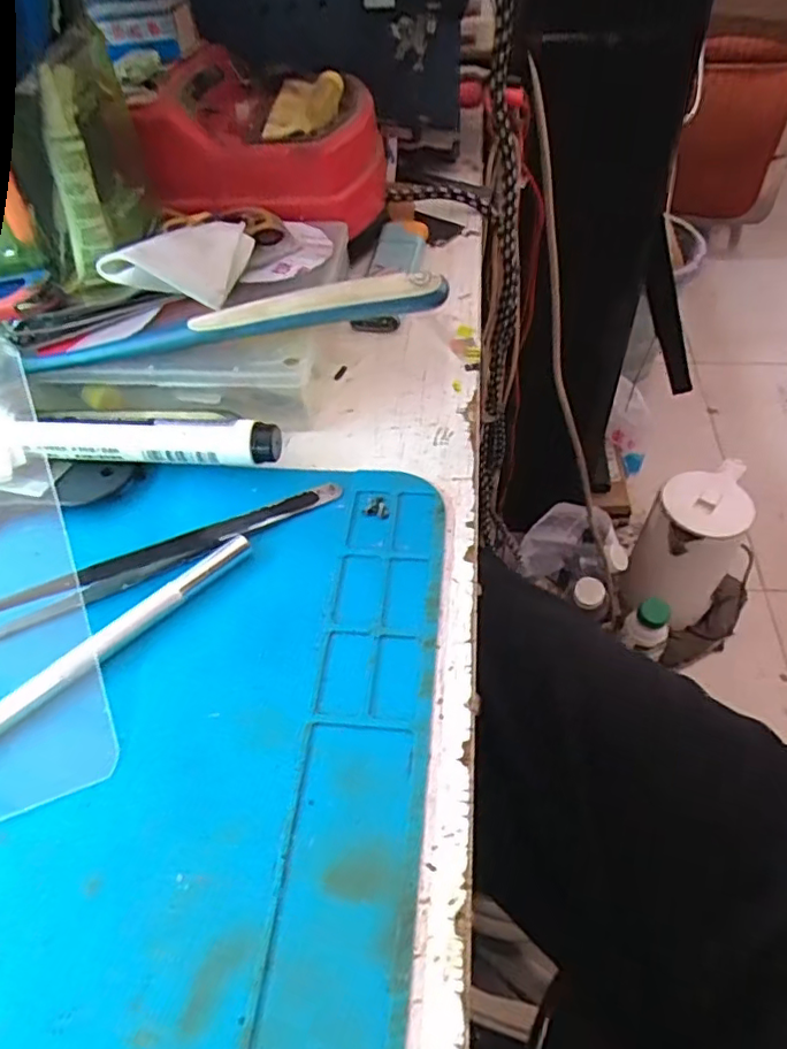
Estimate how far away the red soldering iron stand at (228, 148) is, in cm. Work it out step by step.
Edge pixels: (131, 119), (386, 159)
Physical size ~ 12.2 cm
Apparent size = sqrt((386 - 131)**2 + (159 - 119)**2) = 258 px
Focal length ~ 660 px
Distance = focal length * physical size / apparent size = 660 * 12.2 / 258 = 31.2 cm
